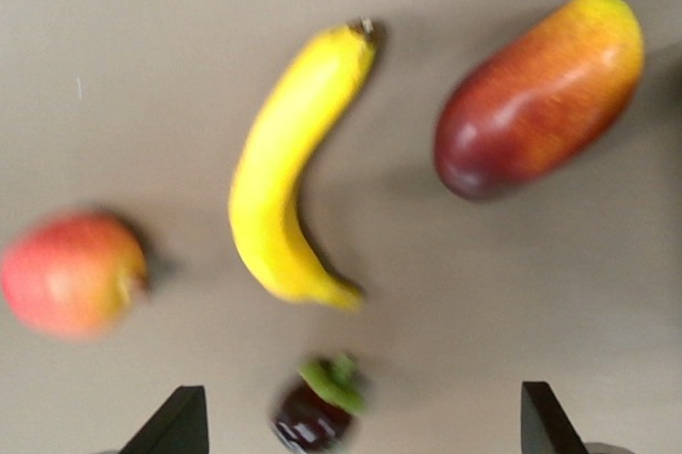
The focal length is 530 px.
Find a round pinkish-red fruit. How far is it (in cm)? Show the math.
Pixel: (73, 273)
Edges: (45, 222), (105, 330)
Size in the image = sqrt((105 - 45)^2 + (330 - 222)^2) = 124 px
Real size: about 7.9 cm
Distance = focal length * real size / size in the image = 530 * 7.9 / 124 = 33.8 cm
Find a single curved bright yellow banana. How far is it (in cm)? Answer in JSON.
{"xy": [288, 168], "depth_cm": 29.8}
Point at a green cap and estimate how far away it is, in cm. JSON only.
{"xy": [329, 384], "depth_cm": 38.2}
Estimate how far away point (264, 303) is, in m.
0.39
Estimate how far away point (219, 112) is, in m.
0.32
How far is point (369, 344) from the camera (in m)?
0.39
